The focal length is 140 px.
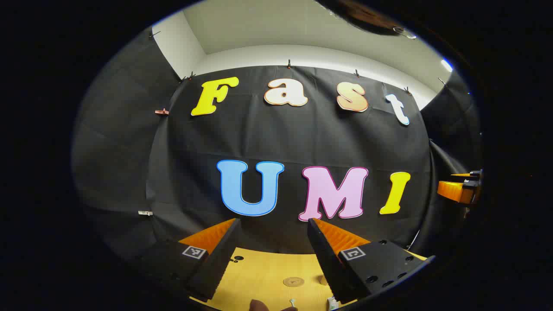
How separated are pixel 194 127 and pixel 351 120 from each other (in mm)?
881

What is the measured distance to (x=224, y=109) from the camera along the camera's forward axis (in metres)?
0.687

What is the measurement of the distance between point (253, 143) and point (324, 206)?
0.492 metres

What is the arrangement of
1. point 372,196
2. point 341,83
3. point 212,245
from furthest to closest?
point 341,83, point 372,196, point 212,245

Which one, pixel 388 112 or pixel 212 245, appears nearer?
pixel 212 245

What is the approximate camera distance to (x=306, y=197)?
0.620m

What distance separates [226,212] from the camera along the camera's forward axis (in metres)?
0.635

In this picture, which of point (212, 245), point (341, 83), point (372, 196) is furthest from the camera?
point (341, 83)

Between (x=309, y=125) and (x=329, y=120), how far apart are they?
0.395 feet

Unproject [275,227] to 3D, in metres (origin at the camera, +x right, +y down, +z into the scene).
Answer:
(-0.001, 0.406, 0.629)

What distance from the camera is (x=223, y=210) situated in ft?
2.086

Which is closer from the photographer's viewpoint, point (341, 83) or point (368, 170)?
point (368, 170)

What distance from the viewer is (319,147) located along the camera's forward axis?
2.141 feet

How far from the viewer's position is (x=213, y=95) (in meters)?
0.712

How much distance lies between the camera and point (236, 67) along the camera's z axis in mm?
869

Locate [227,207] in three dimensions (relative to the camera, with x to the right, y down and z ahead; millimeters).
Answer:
(-252, 292, 636)

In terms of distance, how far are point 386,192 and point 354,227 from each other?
0.290 metres

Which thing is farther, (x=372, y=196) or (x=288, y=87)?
(x=288, y=87)

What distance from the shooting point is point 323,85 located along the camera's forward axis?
0.704 metres

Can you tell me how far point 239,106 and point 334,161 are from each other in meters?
0.592

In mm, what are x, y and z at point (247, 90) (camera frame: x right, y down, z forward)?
(-168, -450, 708)

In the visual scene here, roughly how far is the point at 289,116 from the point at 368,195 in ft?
2.100

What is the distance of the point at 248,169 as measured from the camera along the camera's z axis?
64.4 centimetres
